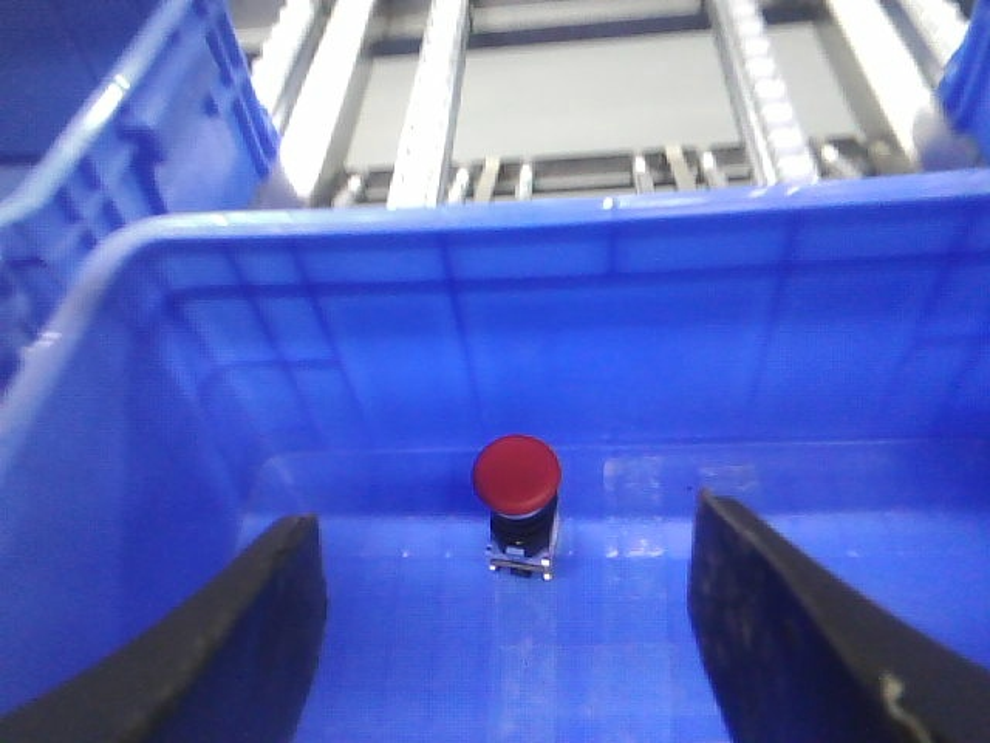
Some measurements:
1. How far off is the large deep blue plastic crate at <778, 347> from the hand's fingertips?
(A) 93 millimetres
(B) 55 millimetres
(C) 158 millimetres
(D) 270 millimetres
D
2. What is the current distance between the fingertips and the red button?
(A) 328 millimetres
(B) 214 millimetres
B
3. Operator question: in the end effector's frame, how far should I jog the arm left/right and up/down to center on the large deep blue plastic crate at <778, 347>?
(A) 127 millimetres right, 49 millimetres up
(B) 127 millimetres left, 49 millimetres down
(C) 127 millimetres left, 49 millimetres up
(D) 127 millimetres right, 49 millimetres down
D
